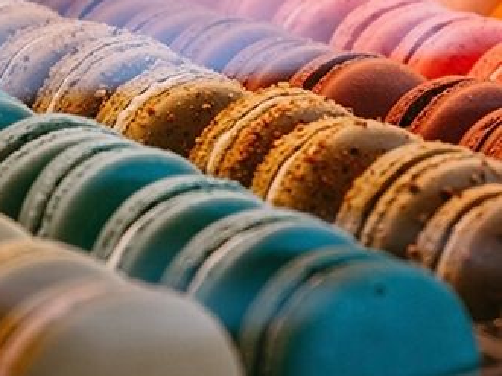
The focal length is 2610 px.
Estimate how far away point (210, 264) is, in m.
0.555
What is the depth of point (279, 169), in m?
0.621
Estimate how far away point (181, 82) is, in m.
0.664
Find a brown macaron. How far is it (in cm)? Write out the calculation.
Pixel: (323, 162)
Edge pixels: (257, 194), (397, 127)
Size in the image = sqrt((397 - 257)^2 + (194 - 127)^2) = 155 px
True size ≈ 3.7 cm
Depth = focal length * true size / size in the image = 2610 * 3.7 / 155 = 62.3 cm
